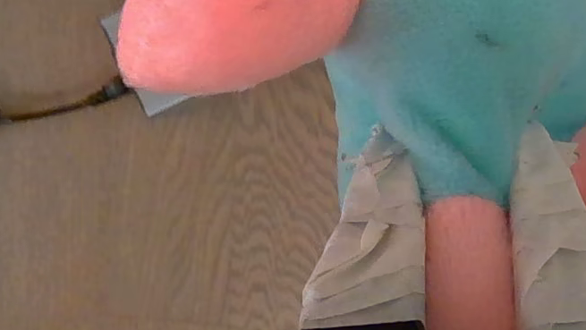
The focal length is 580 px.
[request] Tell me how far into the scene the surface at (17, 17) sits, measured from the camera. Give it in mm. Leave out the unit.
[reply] 665
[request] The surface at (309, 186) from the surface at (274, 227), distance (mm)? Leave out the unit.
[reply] 60
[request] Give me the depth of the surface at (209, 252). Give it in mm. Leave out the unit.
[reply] 658
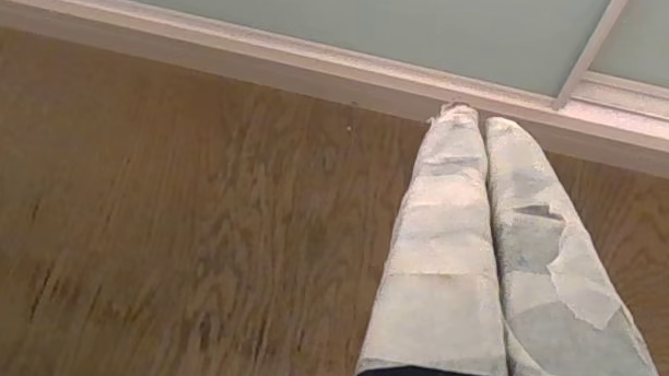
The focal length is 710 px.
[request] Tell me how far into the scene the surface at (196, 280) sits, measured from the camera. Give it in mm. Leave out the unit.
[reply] 744
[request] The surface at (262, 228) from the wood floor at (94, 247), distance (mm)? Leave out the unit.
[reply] 171
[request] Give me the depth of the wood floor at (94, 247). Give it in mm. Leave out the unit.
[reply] 757
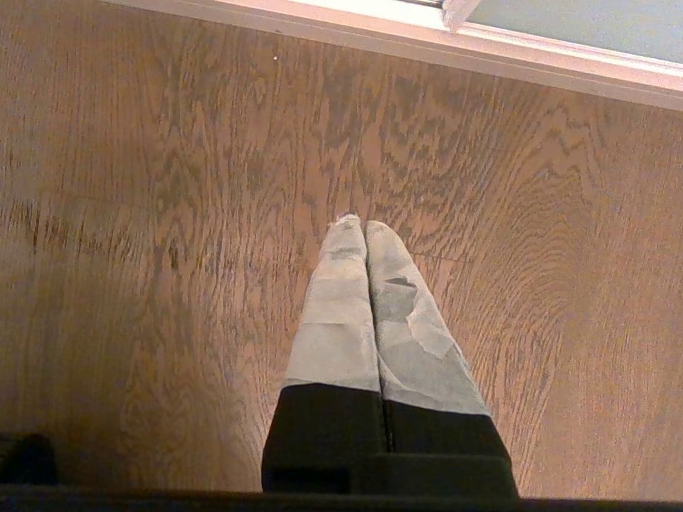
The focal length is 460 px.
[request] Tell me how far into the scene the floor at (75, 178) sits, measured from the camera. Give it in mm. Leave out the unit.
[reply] 536
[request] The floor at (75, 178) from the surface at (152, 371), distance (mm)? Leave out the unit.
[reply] 256
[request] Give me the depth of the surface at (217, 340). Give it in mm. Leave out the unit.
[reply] 572
